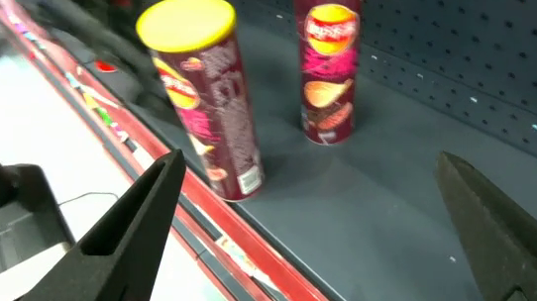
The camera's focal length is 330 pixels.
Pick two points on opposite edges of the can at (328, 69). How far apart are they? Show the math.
True size ≈ 5.7 cm
Opposite edges: (301, 69), (356, 69)
Apparent size = 356 − 301 = 55 px
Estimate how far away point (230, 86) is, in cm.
27.7
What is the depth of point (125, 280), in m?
0.08
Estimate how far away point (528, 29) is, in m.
0.33
